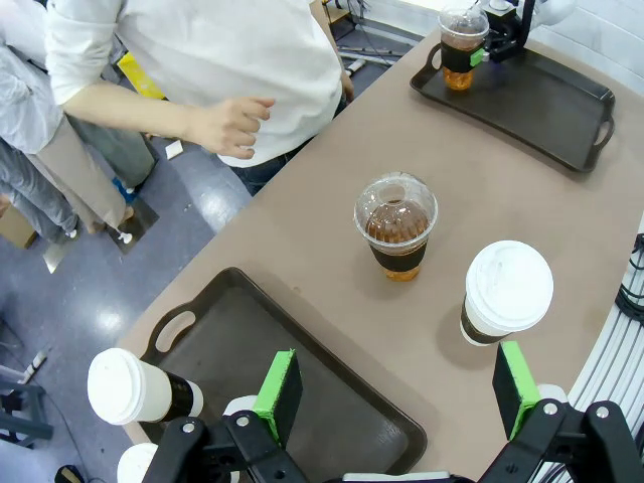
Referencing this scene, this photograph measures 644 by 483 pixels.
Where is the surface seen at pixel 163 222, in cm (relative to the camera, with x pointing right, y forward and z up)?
(-87.0, 187.9, 13.2)

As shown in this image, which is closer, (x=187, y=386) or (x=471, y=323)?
(x=471, y=323)

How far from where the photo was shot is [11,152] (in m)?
1.45

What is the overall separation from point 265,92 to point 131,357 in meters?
0.48

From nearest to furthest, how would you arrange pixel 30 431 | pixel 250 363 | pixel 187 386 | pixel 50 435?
pixel 187 386
pixel 250 363
pixel 30 431
pixel 50 435

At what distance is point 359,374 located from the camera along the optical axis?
463 millimetres

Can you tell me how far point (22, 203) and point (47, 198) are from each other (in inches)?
7.86

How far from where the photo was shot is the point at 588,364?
486 millimetres

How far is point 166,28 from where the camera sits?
443 mm

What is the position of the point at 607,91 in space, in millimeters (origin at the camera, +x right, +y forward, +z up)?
(607, 552, 331)

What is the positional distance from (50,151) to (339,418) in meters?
1.68

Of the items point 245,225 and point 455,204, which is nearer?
point 455,204

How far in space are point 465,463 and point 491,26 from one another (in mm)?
735

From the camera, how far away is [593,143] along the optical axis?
528 millimetres

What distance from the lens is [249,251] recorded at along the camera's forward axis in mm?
587

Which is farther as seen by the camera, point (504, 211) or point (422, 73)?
point (422, 73)

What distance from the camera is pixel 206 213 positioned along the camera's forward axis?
6.030 feet

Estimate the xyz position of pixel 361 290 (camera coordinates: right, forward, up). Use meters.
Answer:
(0.057, 0.515, -0.062)

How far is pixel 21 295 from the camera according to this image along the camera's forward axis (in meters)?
1.94

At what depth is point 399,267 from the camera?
44.8cm

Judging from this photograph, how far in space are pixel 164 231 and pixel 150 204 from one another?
257 millimetres

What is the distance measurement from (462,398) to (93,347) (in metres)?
1.86

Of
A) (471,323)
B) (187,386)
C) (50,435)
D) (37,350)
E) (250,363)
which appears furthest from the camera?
(37,350)
